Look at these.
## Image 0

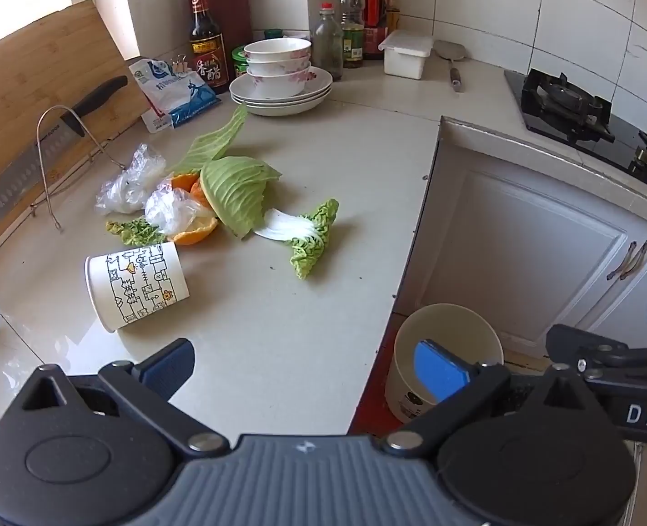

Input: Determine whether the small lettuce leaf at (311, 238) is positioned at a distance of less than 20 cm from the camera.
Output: No.
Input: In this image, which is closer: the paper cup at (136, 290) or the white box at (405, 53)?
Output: The paper cup.
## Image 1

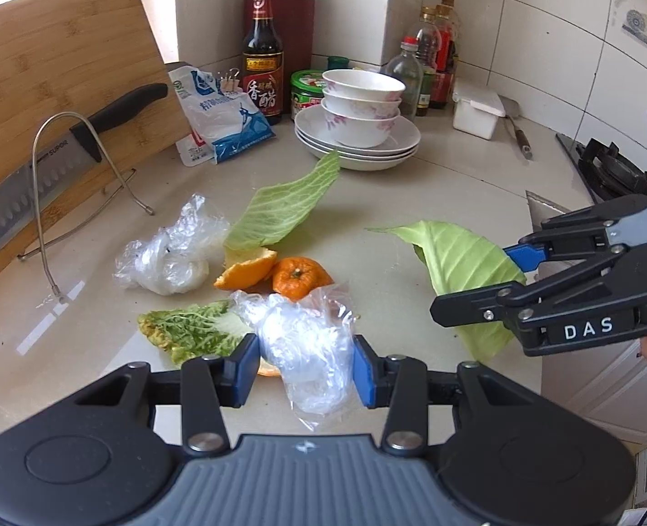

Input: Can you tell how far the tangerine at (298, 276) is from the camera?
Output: Around 25.4 cm.
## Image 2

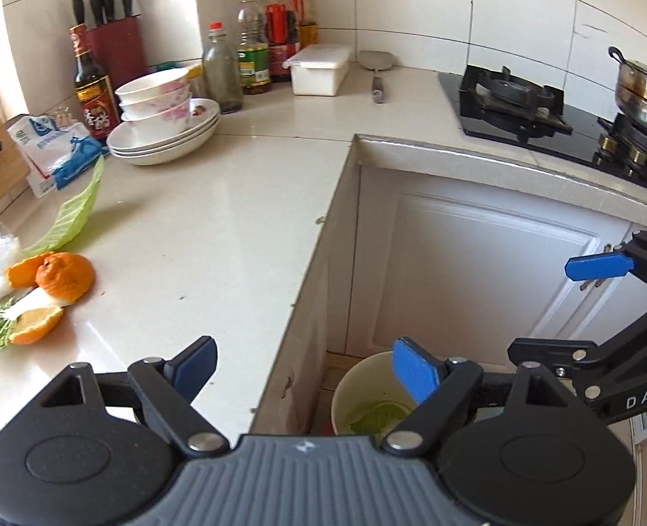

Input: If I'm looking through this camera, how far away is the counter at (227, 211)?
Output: Around 34.8 cm.
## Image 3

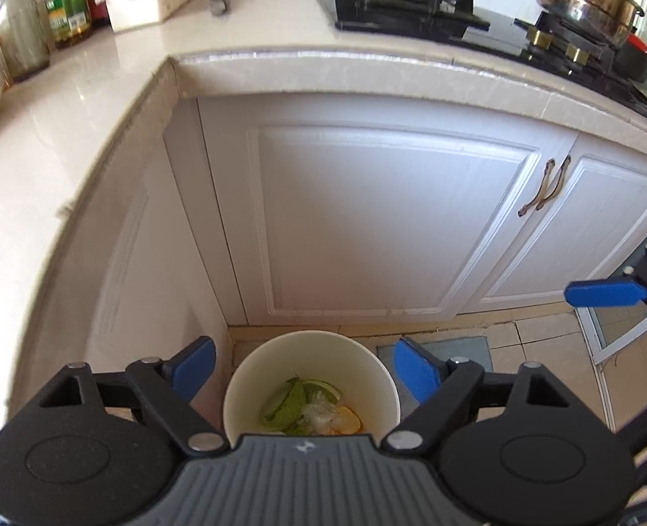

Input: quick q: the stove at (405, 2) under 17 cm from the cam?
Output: No.
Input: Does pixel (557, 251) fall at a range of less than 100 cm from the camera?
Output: Yes.
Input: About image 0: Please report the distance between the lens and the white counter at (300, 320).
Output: Around 28.9 cm.
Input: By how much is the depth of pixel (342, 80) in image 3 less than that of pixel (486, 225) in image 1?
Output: 7.2 cm.
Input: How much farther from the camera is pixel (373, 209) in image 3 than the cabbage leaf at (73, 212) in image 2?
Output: 22.8 cm.
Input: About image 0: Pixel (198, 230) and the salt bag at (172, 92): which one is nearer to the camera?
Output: Pixel (198, 230).
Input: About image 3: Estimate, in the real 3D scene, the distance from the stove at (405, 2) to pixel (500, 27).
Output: Around 21.5 cm.
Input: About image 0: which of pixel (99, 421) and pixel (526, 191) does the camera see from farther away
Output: Pixel (526, 191).
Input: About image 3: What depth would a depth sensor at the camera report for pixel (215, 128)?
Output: Around 40.6 cm.
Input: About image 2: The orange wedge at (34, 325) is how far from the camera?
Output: Around 20.7 cm.
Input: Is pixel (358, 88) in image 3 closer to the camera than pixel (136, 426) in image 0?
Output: No.
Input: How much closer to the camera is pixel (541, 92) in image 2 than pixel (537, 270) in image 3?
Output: 19.0 cm.
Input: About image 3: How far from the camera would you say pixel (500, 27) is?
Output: Around 46.3 cm.
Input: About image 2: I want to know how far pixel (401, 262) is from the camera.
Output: Around 72.0 cm.
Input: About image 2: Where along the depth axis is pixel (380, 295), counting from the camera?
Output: Around 81.3 cm.
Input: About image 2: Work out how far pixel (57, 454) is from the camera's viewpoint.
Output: Around 4.4 cm.
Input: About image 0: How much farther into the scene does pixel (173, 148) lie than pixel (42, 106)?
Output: Around 16.8 cm.
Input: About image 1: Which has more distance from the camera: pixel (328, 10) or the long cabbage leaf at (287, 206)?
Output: Pixel (328, 10).
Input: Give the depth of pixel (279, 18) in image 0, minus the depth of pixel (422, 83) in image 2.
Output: -11.8 cm.
